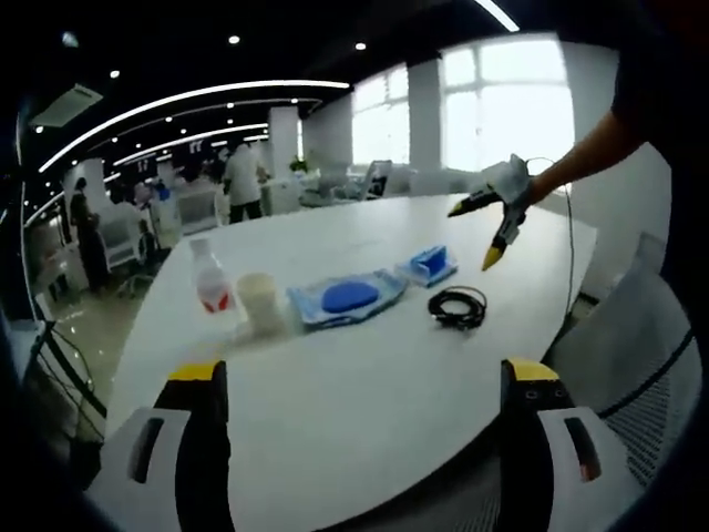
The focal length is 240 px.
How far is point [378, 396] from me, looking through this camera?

Point [378, 396] lies at roughly 0.251 metres from the camera.

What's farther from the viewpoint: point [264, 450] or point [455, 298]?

Comparing point [264, 450] with point [455, 298], the object at greater depth is point [455, 298].

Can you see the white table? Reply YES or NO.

YES

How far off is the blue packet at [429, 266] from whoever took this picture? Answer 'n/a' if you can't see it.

From the lens, the blue packet at [429, 266] is about 0.506 metres away.

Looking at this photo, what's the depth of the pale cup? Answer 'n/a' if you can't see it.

The pale cup appears at a camera distance of 0.322 metres.

